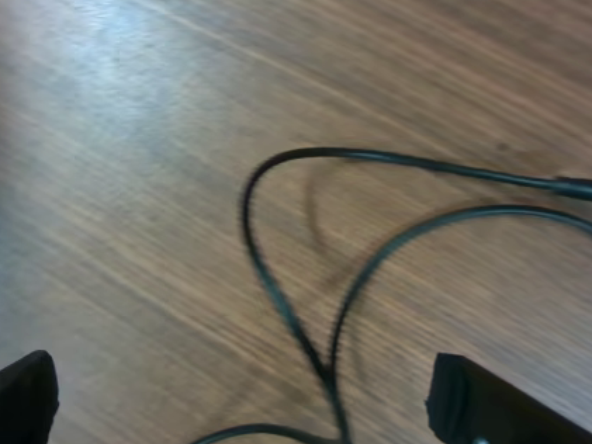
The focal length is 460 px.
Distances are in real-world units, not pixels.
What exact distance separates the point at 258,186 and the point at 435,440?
0.397 feet

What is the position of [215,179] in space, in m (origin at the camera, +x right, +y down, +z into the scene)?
(-0.033, -0.017, 0.182)

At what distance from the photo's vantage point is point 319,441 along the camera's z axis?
0.187 metres

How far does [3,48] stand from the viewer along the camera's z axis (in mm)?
181

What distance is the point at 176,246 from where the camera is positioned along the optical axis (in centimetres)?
18.4

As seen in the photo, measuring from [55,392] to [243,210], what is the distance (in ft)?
0.341

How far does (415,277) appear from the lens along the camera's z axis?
18.1cm

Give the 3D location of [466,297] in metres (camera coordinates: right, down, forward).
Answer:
(0.064, 0.028, 0.181)

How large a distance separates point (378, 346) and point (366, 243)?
0.041m

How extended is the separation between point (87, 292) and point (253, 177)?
8.6cm

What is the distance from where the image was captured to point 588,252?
17.9 cm

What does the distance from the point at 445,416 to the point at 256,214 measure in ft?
0.350

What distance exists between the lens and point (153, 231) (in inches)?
7.25

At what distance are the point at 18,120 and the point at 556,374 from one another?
0.782 ft

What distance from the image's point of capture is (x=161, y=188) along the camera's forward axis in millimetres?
183

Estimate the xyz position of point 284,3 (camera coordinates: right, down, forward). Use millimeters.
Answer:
(-5, -86, 176)

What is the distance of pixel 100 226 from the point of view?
0.185m

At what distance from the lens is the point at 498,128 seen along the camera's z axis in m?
0.177
